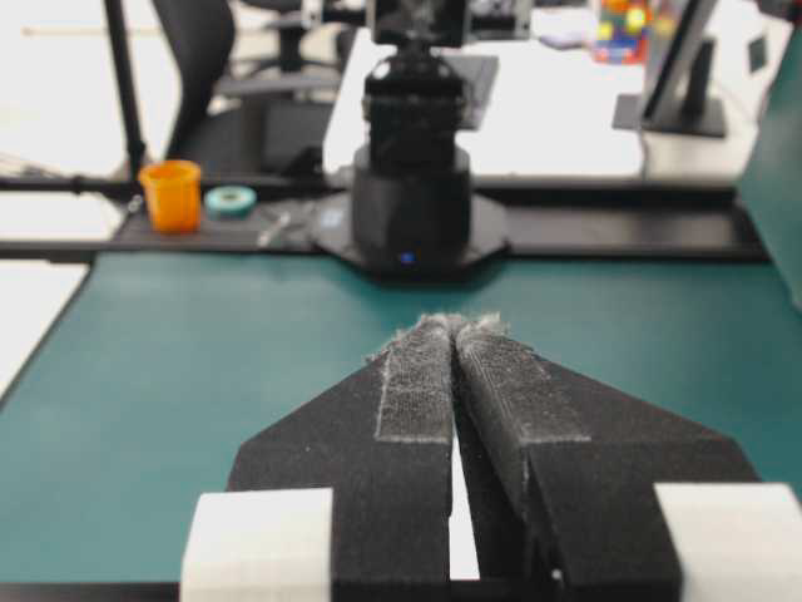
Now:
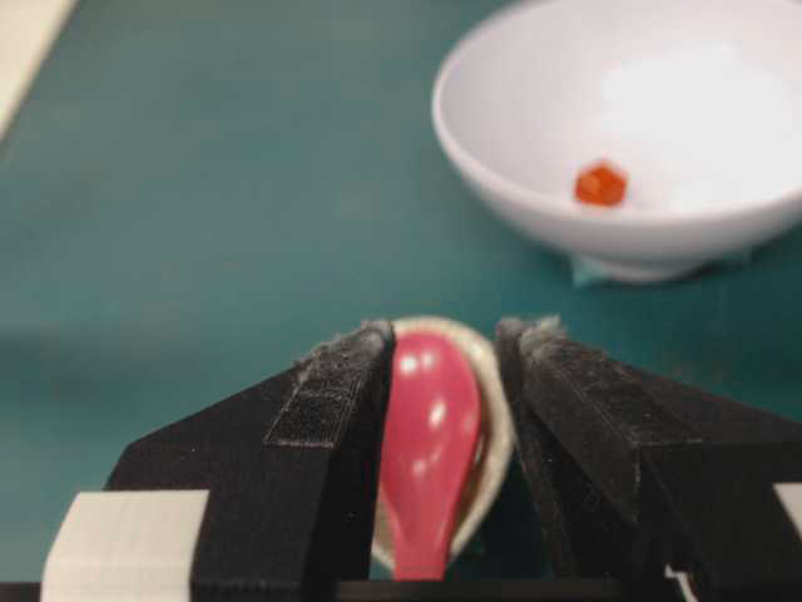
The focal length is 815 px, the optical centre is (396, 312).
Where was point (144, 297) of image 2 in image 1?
out of view
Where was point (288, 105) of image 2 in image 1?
[214, 448]
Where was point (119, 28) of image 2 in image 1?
[100, 337]
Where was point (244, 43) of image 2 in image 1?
[195, 378]
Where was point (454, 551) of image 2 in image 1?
out of view
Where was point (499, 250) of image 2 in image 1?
out of view
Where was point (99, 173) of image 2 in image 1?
[53, 479]
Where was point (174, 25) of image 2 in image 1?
[144, 346]
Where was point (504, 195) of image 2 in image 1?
out of view
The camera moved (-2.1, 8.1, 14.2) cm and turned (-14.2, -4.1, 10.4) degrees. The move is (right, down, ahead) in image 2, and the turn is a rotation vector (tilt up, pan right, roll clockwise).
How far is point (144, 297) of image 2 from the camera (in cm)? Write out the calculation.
Match in image 1: out of view, so can't triangulate
Depth ≈ 34.7 cm
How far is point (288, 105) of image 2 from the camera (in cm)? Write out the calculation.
Match in image 1: (214, 448)
Lens distortion: small
With the camera's turn undone = (214, 448) rotated by (14.2, 4.1, -10.4) degrees = (285, 270)
Disparity in y = 270 − 105 = 165 px
Pixels from centre = 270 − 312 = -42 px
Depth = (focal length × move down − pixels from centre × move ahead) ÷ disparity = (815 × 8.1 − (-42) × 14.2) ÷ 165 = (6601.5 − (-596.4)) ÷ 165 = 7197.9 ÷ 165 = 43.6 cm
